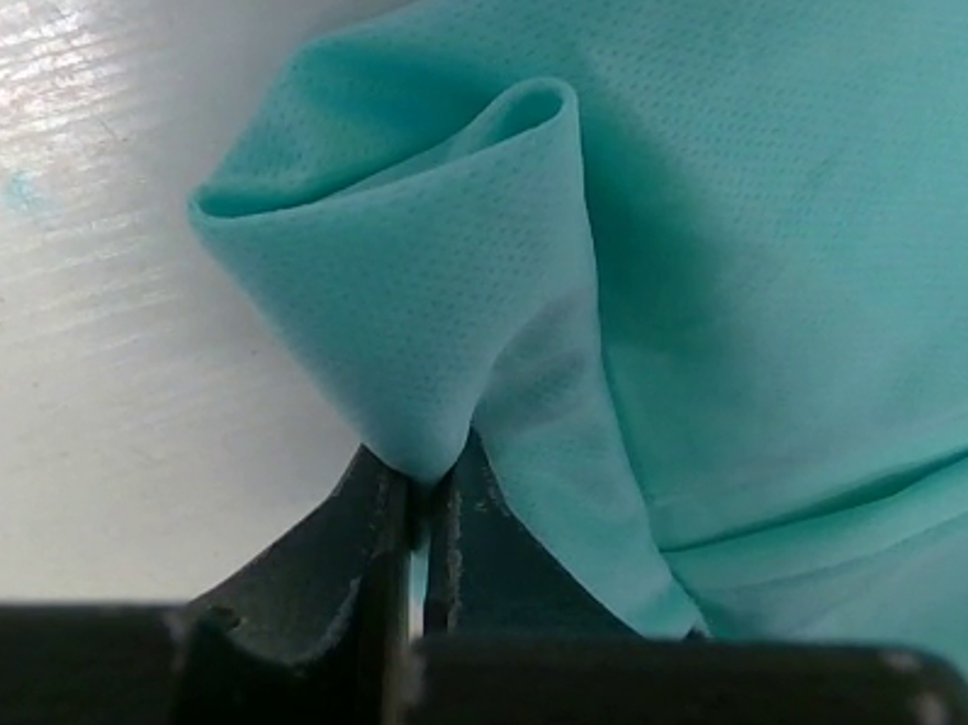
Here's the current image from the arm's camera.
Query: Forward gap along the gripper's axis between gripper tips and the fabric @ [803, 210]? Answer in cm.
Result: 1.9 cm
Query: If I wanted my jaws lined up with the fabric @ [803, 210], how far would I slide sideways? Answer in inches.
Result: right by 2.1 in
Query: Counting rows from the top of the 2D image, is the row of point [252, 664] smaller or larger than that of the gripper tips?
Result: larger
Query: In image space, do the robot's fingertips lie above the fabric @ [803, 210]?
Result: no
